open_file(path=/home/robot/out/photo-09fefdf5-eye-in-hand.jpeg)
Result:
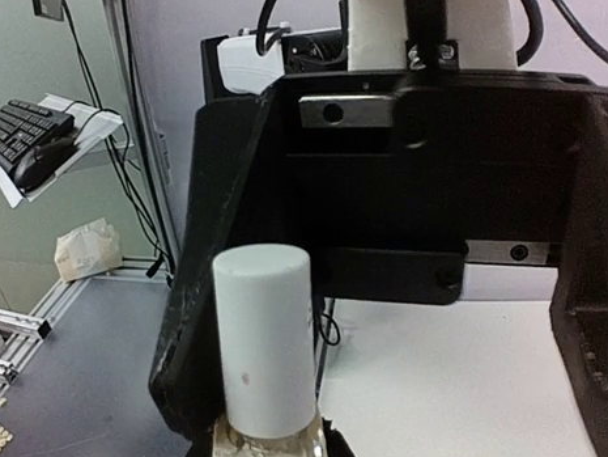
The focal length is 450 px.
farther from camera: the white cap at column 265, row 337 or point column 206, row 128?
point column 206, row 128
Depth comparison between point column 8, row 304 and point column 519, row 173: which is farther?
point column 8, row 304
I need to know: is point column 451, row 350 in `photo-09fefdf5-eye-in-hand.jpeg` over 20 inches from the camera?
Yes
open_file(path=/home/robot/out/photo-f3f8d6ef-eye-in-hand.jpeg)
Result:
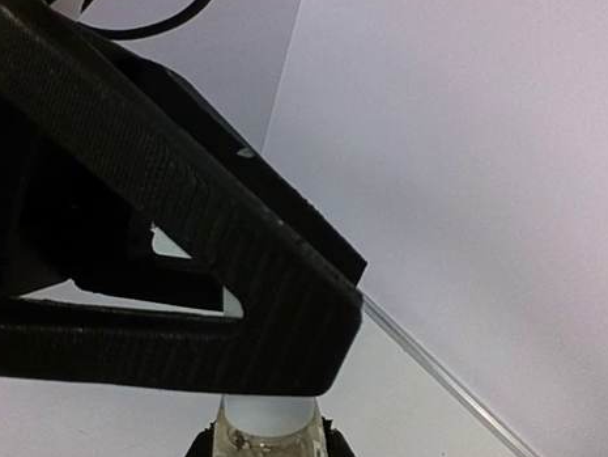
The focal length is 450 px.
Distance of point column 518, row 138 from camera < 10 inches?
No
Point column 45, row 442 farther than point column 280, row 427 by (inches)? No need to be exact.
14
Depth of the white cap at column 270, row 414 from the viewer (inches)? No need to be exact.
3
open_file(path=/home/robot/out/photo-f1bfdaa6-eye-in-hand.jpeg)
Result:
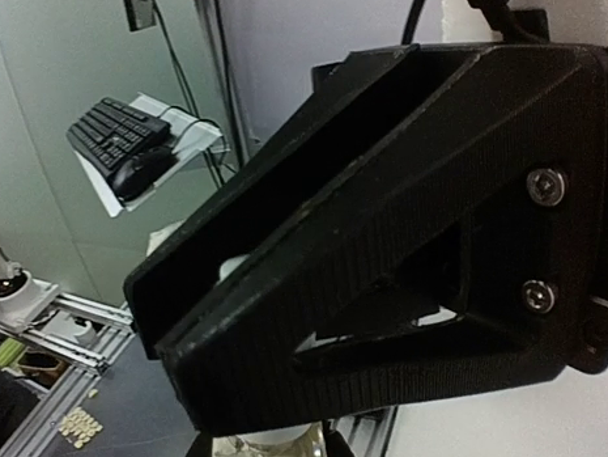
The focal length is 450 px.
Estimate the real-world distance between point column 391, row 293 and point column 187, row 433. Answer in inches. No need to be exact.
25
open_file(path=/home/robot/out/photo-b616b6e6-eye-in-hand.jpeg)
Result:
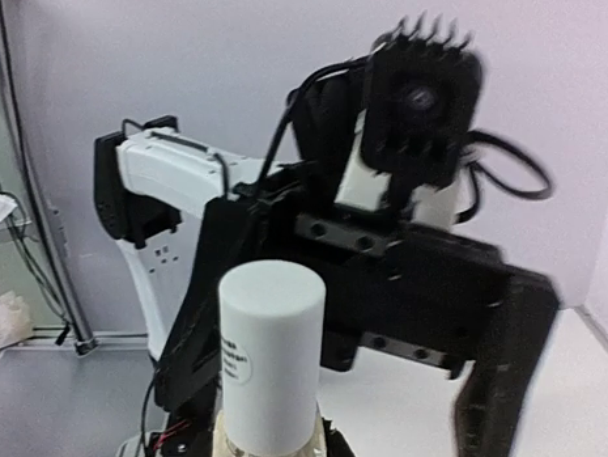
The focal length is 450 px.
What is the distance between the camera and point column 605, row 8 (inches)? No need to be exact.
23
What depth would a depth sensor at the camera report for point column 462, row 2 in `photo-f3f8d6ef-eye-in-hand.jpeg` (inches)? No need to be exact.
22
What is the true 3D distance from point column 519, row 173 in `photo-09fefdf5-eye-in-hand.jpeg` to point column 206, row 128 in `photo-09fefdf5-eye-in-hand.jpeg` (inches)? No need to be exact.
3
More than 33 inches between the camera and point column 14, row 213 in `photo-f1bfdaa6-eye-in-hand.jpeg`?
Yes
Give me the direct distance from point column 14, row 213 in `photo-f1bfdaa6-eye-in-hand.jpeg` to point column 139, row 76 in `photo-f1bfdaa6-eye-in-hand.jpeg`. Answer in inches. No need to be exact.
45
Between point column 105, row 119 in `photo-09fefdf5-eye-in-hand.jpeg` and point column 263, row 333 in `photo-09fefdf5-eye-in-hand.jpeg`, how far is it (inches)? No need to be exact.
24
